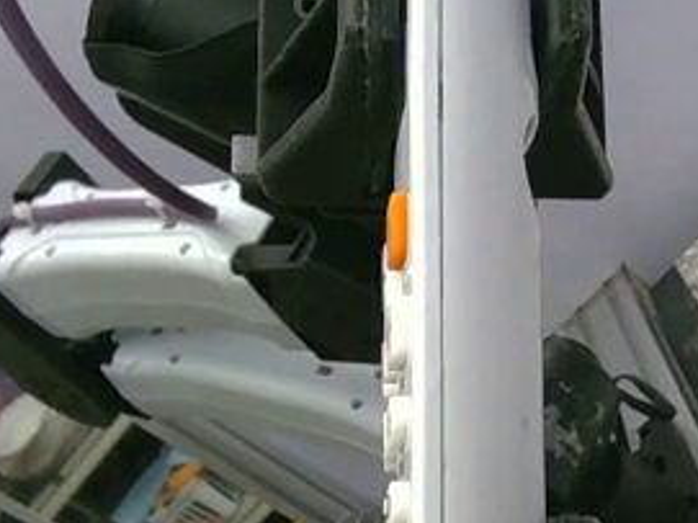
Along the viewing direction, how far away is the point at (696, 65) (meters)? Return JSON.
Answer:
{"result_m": 0.677}
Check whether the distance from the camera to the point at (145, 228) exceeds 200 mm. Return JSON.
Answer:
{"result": true}
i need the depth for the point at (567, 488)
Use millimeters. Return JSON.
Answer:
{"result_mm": 421}
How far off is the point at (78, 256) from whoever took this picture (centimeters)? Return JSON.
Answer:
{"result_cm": 47.5}
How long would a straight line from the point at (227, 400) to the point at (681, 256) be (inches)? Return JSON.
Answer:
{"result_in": 15.0}
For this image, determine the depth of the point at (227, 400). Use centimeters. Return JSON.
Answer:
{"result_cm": 52.4}
